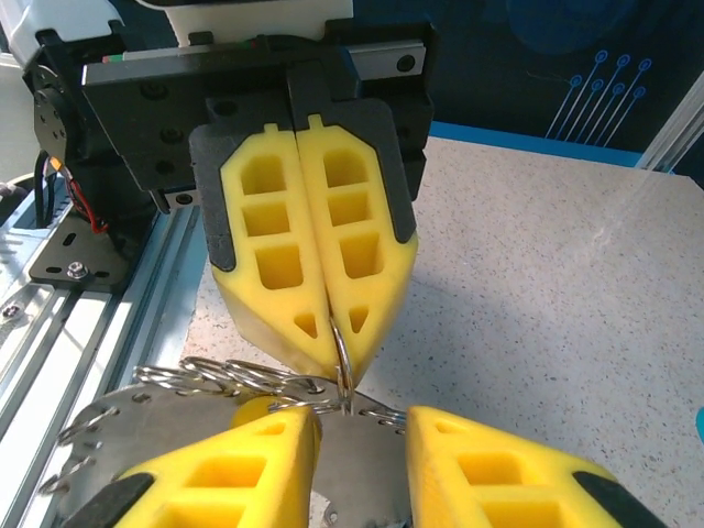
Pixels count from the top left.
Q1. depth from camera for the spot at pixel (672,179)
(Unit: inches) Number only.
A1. 26.6

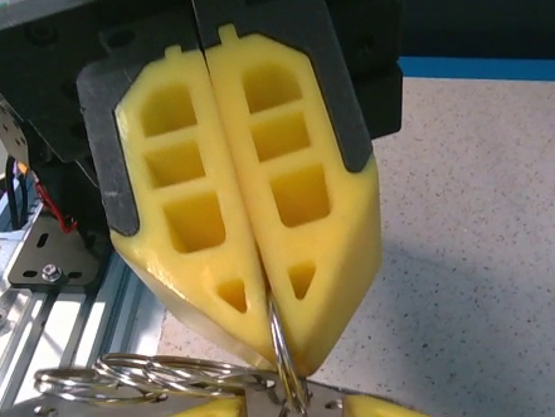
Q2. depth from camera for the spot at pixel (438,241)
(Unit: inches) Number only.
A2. 16.5

